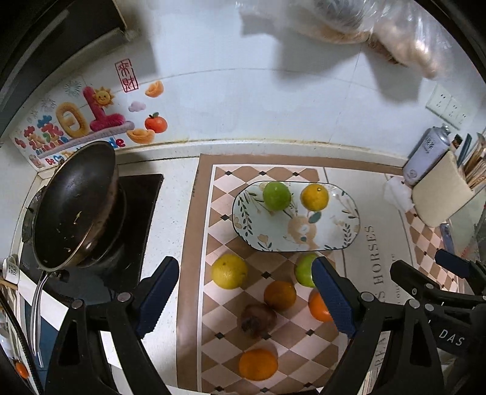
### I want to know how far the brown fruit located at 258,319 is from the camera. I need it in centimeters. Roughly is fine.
About 24 cm

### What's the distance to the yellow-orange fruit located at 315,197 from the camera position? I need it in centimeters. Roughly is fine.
About 35 cm

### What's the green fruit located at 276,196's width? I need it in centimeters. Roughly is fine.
About 6 cm

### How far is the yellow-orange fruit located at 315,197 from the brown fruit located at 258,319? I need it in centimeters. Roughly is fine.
About 25 cm

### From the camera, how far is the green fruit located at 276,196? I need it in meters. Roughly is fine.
About 0.36 m

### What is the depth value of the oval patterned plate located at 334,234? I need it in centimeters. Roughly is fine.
About 36 cm

